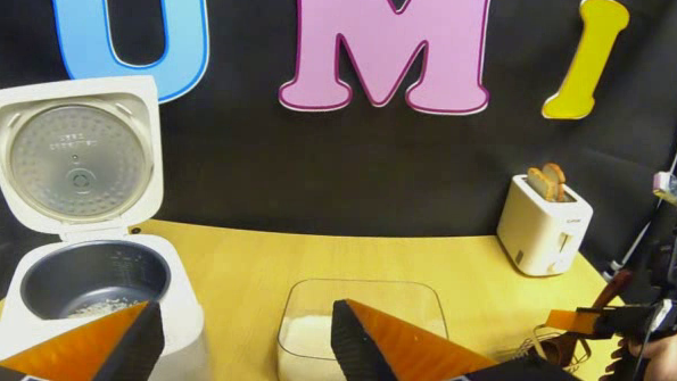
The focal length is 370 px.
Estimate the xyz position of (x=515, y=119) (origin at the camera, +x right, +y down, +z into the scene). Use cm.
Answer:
(34.0, -13.4, 61.8)

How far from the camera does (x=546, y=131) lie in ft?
2.106

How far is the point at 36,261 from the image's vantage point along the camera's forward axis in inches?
14.47

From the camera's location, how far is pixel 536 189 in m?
0.666

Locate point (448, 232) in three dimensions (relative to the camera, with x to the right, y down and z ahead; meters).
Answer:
(0.250, 0.110, 0.793)

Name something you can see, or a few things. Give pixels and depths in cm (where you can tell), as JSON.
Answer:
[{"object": "white toaster", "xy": [544, 221], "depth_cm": 60.6}, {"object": "white rice cooker", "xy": [182, 364], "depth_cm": 28.4}, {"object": "clear rice container", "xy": [358, 295]}, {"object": "dark pot", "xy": [91, 281], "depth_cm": 45.6}]

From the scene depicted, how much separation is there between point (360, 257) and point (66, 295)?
0.549 meters

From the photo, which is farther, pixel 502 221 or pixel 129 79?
pixel 502 221

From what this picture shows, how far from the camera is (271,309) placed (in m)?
0.584

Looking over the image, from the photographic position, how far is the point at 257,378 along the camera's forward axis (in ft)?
1.442

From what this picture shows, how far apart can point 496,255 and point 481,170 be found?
0.228 m

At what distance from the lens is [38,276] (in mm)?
356

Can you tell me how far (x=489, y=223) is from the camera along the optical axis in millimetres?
782

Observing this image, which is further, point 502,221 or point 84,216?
point 502,221

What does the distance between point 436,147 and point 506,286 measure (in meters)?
0.340

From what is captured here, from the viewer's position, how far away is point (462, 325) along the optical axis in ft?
1.823

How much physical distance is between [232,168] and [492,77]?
0.508 m

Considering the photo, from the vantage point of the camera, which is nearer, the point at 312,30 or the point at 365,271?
the point at 312,30
